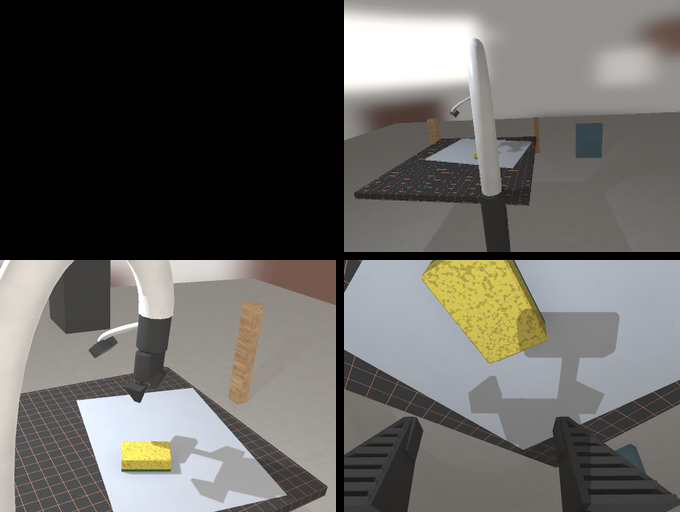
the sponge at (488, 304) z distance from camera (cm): 22
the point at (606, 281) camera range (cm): 24
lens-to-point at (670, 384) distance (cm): 34
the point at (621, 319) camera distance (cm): 27
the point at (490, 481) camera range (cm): 248
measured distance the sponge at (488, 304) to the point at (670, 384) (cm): 29
